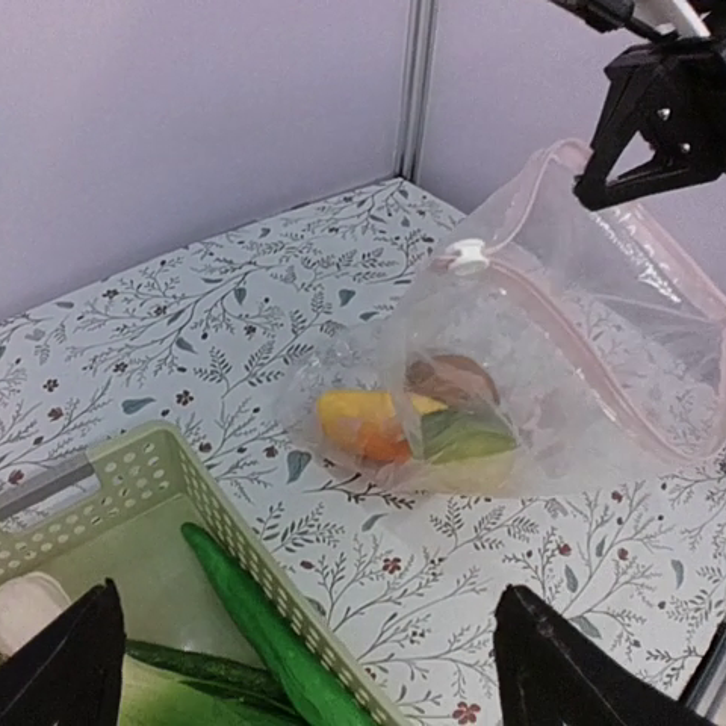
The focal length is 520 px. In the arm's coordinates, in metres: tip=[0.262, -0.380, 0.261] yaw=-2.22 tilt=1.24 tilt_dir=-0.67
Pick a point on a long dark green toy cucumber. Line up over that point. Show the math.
Long dark green toy cucumber: pixel (321, 699)
Where the gripper would land: (291, 724)
Error right in the picture ≈ 0.015 m
Error up in the picture ≈ 0.010 m
Picture right, in the arm's axes = (cos(yaw), sin(yaw)) = (cos(-2.22), sin(-2.22)) = (-0.605, -0.797)
Picture up, in the arm's axes = (-sin(yaw), cos(yaw)) = (0.797, -0.605)
Move = error right * picture right + error up * picture up = 0.015 * (-0.605, -0.797) + 0.010 * (0.797, -0.605) = (-0.001, -0.018) m
Goal = tip + move = (0.262, -0.380) + (-0.001, -0.018) = (0.261, -0.398) m
Distance to move = sqrt((-0.001)^2 + (-0.018)^2) = 0.018 m
Lined up already (within 0.02 m)? 0.018 < 0.02, so yes
